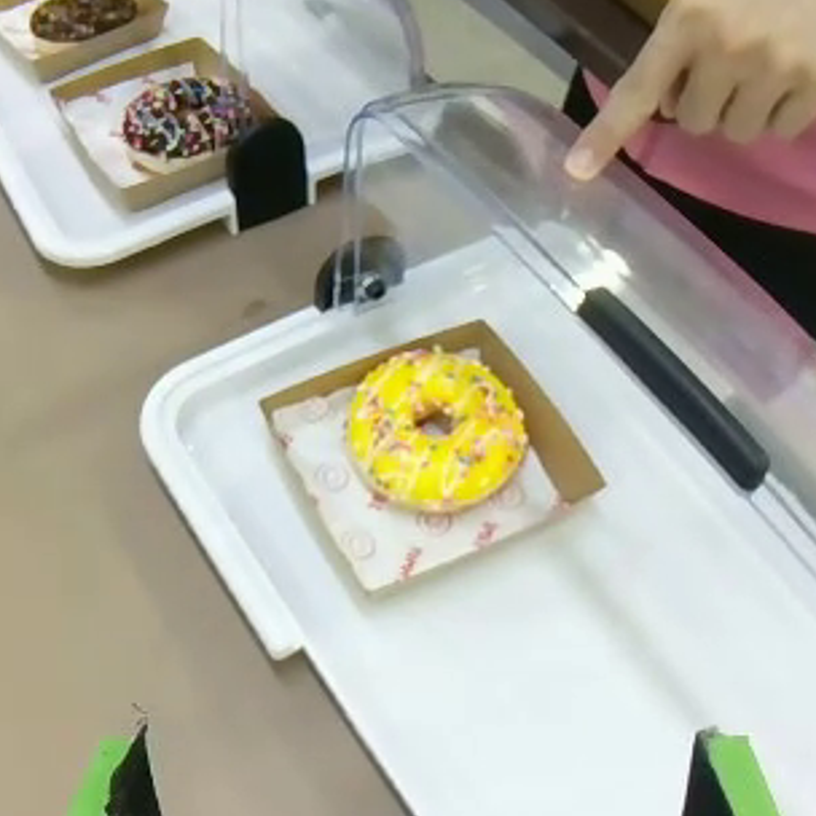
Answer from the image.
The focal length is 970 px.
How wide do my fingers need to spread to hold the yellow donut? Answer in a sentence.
The yellow donut measures 9.4 cm across.
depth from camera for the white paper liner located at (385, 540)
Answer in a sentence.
The depth of the white paper liner located at (385, 540) is 50.4 cm.
